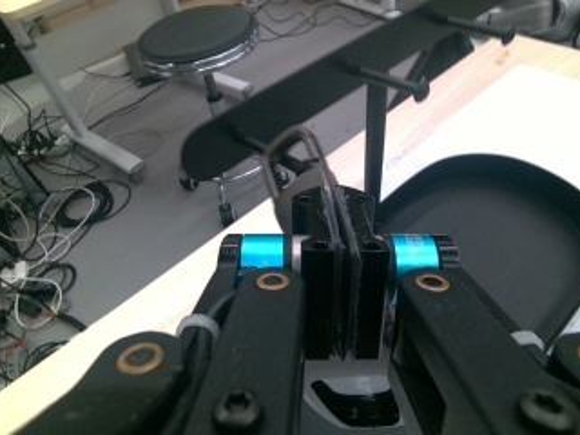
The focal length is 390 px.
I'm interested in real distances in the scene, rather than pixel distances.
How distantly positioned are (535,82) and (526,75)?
1.9 centimetres

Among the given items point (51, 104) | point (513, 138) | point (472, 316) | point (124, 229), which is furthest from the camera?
point (51, 104)

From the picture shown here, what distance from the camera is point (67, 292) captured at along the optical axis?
1142 millimetres

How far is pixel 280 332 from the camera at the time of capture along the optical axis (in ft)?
0.203

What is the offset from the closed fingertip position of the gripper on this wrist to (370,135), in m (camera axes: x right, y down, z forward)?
(0.039, -0.058, 0.129)

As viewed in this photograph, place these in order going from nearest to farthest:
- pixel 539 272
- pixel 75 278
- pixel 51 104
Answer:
pixel 539 272 < pixel 75 278 < pixel 51 104

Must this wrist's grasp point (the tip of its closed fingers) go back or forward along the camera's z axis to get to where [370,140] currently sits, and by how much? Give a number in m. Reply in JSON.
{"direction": "forward", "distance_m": 0.132}

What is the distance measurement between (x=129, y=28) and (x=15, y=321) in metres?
1.185

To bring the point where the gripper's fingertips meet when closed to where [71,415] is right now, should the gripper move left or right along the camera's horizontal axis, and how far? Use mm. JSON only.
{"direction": "left", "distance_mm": 38}

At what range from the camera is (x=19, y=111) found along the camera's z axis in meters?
1.786

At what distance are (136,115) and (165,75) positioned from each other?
869 millimetres

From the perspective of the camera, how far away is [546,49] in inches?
21.34

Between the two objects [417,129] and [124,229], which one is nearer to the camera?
[417,129]

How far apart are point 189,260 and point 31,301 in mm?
996

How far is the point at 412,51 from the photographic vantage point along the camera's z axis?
0.204 meters

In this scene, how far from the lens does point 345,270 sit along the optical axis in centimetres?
8.7

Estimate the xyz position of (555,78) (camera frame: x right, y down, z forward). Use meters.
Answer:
(0.320, -0.167, 0.466)

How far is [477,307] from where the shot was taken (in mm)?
67

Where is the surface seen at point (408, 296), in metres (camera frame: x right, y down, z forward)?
(0.022, 0.014, 0.071)

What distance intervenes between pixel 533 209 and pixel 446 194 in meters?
0.073

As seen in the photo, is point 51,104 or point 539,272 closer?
point 539,272

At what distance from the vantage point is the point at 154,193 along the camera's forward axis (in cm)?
137.3

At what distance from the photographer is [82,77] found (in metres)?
2.030

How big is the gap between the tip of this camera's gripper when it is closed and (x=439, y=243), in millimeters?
33

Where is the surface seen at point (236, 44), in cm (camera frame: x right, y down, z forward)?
(-12.6, -41.1, 93.2)

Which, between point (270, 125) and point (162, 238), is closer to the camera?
point (270, 125)

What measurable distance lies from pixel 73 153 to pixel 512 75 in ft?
5.166
